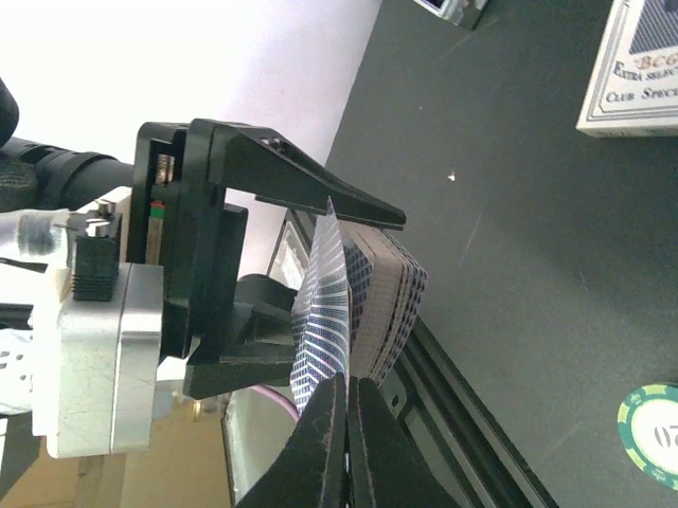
Q1. Can you tell how far the spot at 381,431 is from the camera?
A1. ~6.8 centimetres.

Q2. If I'm looking through this camera, how far away is the spot at 182,221?
A2. ~14.9 centimetres.

Q3. Tell me which of the spot at 430,217 and the spot at 85,177 sits nearer to the lens.
A3. The spot at 85,177.

Q4. Work out how far the spot at 262,431 is from the camera's viewpoint.
A4. ~66.3 centimetres.

